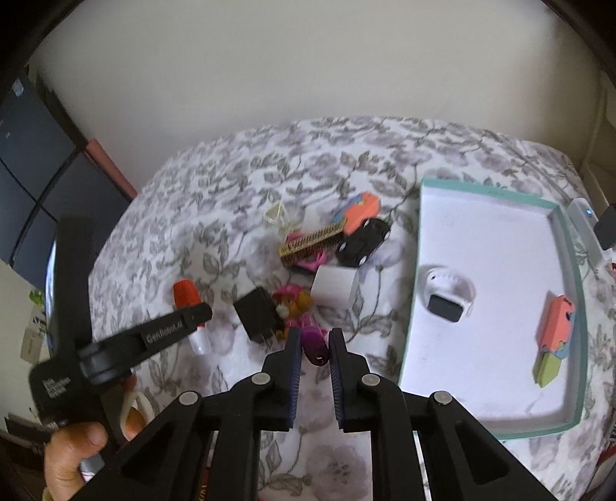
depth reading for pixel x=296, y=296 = 10 in.
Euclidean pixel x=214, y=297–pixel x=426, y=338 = 11 in.
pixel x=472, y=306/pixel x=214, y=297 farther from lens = Pixel x=214, y=297.
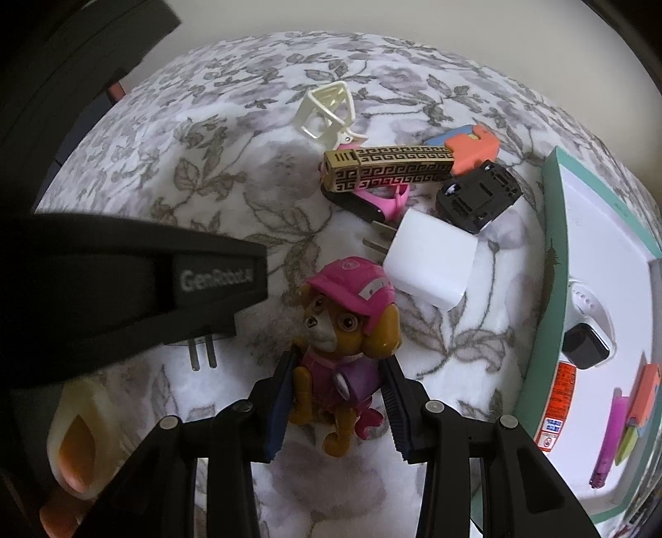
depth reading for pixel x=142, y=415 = 5 in.
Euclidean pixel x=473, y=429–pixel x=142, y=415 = 8 in.
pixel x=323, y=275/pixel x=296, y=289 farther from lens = Pixel x=296, y=289.
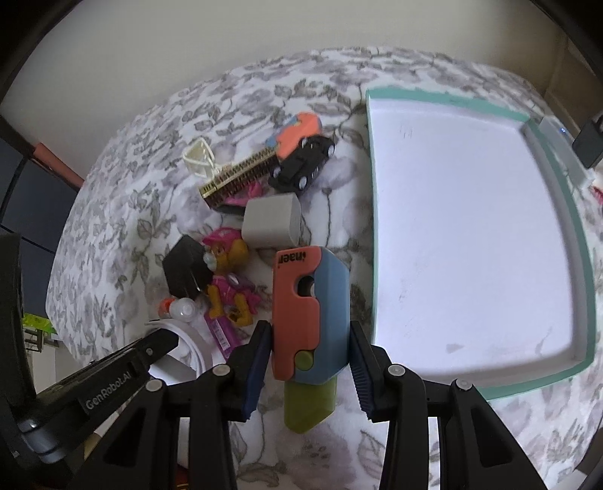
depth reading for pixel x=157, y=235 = 10 in.
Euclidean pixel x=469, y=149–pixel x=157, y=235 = 15 in.
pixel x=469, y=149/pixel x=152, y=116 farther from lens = Pixel x=152, y=116.
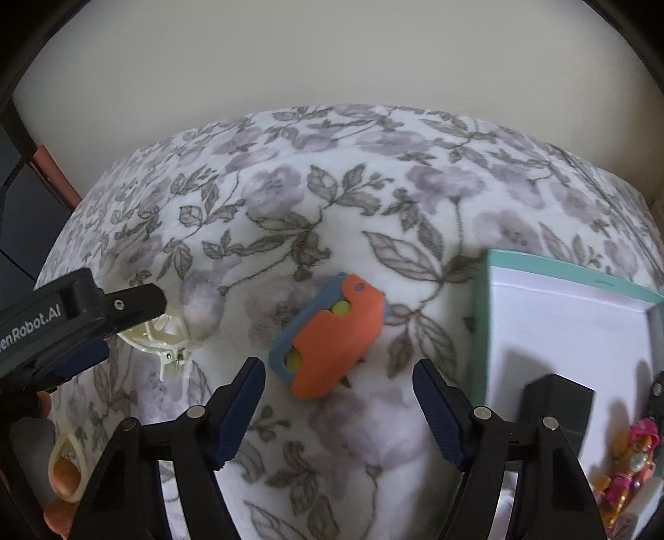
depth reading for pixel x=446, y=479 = 4 in.
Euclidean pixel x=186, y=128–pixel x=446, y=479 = 25 in.
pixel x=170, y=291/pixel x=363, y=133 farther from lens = Pixel x=363, y=133.
